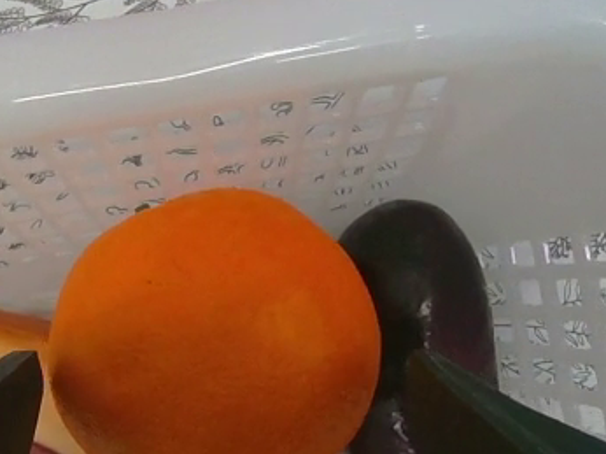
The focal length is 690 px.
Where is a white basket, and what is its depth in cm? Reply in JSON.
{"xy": [584, 121], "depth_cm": 13.7}
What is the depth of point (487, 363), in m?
0.183
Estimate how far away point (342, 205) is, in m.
0.198
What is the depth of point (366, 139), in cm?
15.9
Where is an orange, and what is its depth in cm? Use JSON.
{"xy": [214, 342], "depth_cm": 13.2}
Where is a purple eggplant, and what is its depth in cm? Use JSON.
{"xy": [415, 262], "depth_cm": 18.0}
